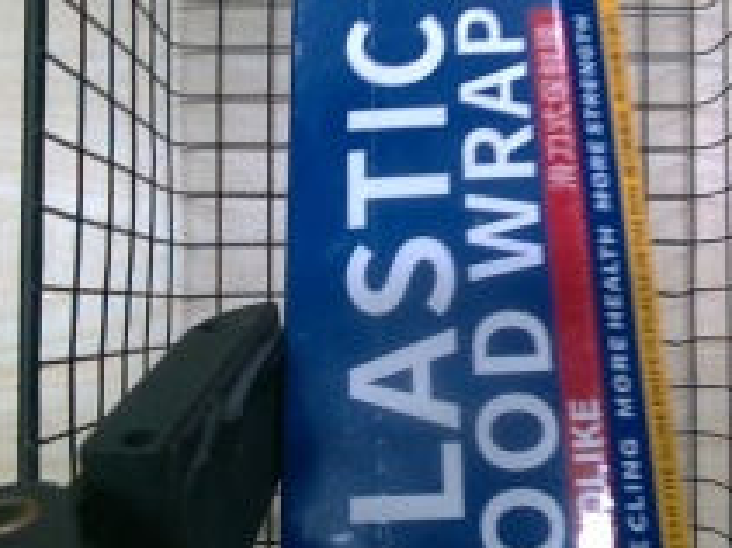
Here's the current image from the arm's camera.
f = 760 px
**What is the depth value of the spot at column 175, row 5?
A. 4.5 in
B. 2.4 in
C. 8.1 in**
C.

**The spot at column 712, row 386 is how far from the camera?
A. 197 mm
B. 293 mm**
A.

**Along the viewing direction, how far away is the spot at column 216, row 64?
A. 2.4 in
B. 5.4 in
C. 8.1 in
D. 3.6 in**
C.

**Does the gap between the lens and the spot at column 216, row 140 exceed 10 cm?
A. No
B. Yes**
B.

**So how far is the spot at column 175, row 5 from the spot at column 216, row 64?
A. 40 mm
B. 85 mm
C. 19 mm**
C.

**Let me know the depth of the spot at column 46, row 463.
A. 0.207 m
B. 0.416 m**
A.

